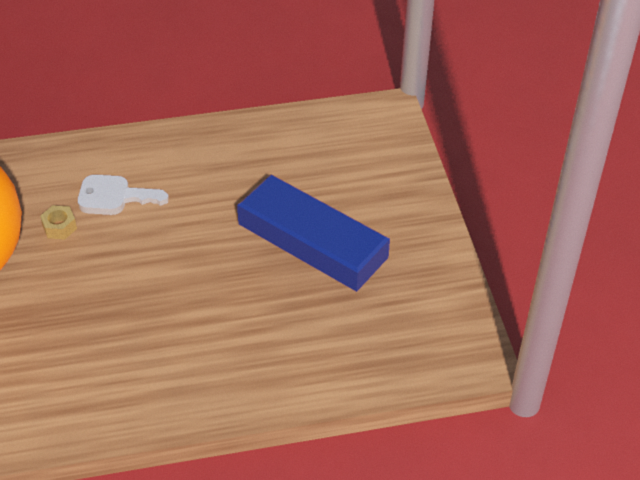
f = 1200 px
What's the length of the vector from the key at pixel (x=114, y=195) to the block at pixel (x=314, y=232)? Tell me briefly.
Somewhere around 9 cm.
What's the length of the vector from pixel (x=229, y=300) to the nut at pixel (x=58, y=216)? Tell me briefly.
That's roughly 9 cm.
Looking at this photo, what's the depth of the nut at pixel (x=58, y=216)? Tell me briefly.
About 51 cm.
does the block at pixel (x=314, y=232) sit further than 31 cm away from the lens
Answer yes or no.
Yes.
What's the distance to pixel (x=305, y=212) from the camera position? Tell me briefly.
49 cm, roughly.
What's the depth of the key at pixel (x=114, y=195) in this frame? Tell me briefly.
51 cm.
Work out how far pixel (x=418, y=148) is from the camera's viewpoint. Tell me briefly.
Roughly 54 cm.
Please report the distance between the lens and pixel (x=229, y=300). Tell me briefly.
Roughly 48 cm from the viewpoint.
